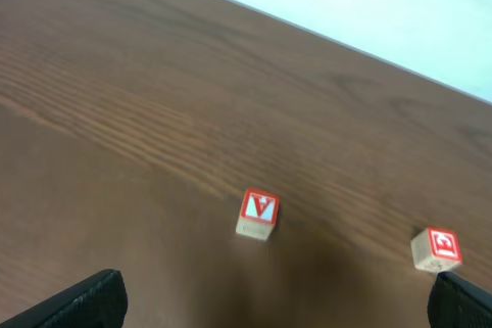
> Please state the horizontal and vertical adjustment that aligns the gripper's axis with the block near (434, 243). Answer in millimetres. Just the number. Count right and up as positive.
148, -122
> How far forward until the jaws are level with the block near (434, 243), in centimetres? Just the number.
17.5
